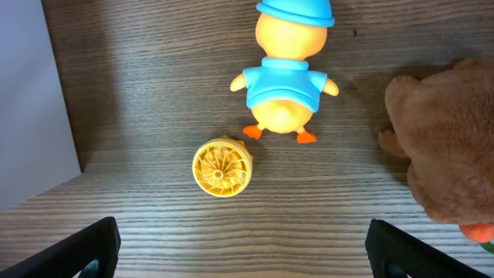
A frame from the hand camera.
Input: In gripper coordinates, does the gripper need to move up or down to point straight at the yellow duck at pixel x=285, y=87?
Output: up
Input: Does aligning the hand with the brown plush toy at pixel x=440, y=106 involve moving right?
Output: yes
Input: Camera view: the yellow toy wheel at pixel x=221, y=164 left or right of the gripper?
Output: left
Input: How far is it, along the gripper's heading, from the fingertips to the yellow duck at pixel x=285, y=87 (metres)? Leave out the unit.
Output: 0.097
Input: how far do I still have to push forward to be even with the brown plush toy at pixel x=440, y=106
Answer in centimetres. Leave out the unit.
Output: 7.0
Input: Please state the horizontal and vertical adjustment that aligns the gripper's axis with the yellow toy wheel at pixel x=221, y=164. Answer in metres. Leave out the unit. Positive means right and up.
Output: -0.020, -0.037
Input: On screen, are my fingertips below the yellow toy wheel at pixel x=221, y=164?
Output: yes
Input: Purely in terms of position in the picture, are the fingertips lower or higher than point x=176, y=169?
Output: lower
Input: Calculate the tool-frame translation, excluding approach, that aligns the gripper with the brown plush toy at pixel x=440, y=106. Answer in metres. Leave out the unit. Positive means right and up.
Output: 0.115, 0.027
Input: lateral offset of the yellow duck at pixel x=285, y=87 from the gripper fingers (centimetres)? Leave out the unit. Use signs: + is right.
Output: 2.7
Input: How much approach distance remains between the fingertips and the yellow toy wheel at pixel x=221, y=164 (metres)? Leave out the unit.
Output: 0.111
